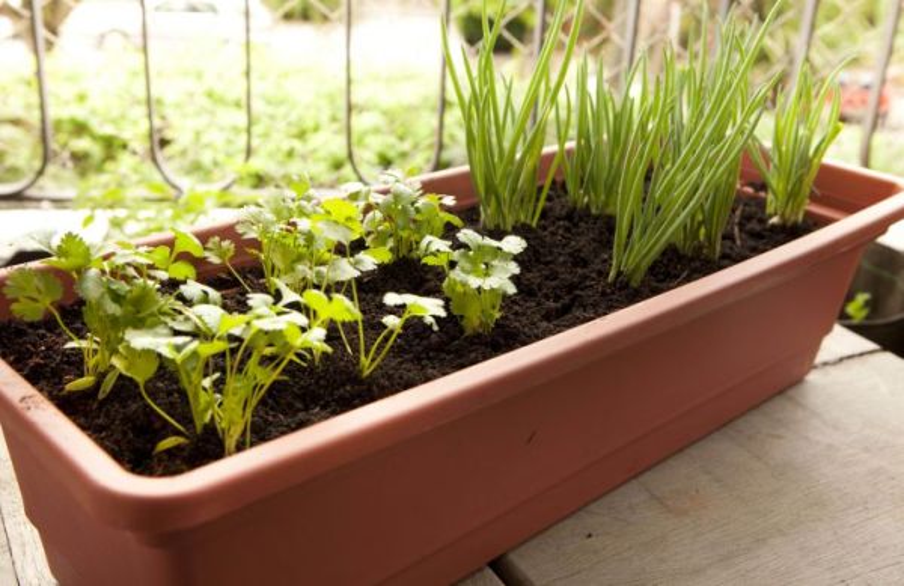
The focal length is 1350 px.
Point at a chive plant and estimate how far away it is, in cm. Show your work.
Position in the image: (799, 143)
Opposite edges: (775, 222), (836, 68)
Apparent size = sqrt((836 - 775)**2 + (222 - 68)**2) = 166 px
Actual size ~ 14.2 cm
Depth = focal length * actual size / apparent size = 1350 * 14.2 / 166 = 115.5 cm
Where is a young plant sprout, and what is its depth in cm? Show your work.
Position in the image: (238, 356)
Opposite edges: (180, 384), (308, 323)
Apparent size = sqrt((308 - 180)**2 + (384 - 323)**2) = 142 px
Actual size ~ 8.4 cm
Depth = focal length * actual size / apparent size = 1350 * 8.4 / 142 = 79.9 cm
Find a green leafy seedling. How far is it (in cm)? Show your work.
Position in the image: (481, 279)
Opposite edges: (466, 333), (493, 240)
Apparent size = sqrt((493 - 466)**2 + (333 - 240)**2) = 97 px
Actual size ~ 6.6 cm
Depth = focal length * actual size / apparent size = 1350 * 6.6 / 97 = 91.9 cm
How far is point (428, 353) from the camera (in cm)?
91.6
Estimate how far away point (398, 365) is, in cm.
89.7
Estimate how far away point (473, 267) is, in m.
0.910
